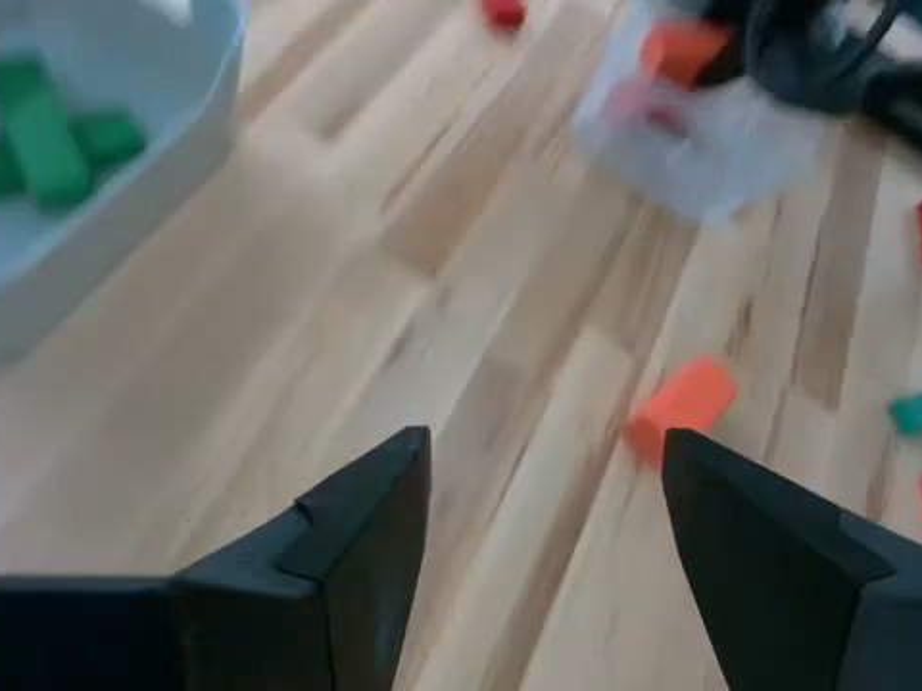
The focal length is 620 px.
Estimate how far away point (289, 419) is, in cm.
29.2
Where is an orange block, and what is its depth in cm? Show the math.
Position in the image: (696, 394)
Edges: (638, 453), (722, 369)
Span in the image = √((722 - 638)² + (453 - 369)²) = 119 px
True span ≈ 6.7 cm
Distance from the camera = focal length × true span / span in the image = 620 × 6.7 / 119 = 34.9 cm
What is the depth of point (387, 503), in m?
0.075
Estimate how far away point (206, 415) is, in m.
0.281
